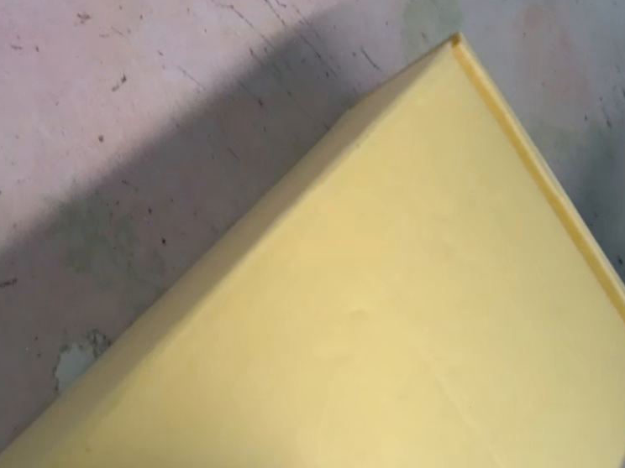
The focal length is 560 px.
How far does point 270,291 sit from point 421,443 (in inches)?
1.81

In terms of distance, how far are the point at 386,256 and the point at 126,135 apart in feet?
0.236

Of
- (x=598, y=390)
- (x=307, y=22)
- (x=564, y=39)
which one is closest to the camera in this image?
(x=598, y=390)

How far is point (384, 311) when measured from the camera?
129 millimetres

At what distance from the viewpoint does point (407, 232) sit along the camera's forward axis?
5.46 inches

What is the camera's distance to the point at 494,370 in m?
0.147

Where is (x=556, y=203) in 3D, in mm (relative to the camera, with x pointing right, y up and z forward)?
(59, 6, 174)

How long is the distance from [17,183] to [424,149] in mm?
98

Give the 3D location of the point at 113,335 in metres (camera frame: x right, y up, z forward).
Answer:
(-0.050, -0.024, 0.133)

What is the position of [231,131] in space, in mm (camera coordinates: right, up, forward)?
(-25, 27, 167)

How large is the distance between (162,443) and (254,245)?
4.0 cm

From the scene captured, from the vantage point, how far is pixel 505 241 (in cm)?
16.0

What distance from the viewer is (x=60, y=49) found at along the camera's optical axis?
139mm

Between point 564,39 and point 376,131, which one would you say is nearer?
point 376,131

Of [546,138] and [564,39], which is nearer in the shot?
[546,138]

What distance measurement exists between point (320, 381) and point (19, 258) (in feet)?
0.241

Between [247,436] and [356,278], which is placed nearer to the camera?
[247,436]

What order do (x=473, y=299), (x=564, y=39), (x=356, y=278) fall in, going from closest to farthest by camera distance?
(x=356, y=278)
(x=473, y=299)
(x=564, y=39)

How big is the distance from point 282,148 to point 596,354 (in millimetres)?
97

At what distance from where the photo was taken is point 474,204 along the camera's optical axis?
15.5 cm

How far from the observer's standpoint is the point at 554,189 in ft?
0.569

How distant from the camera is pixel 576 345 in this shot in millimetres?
168

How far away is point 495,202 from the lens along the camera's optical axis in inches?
6.31
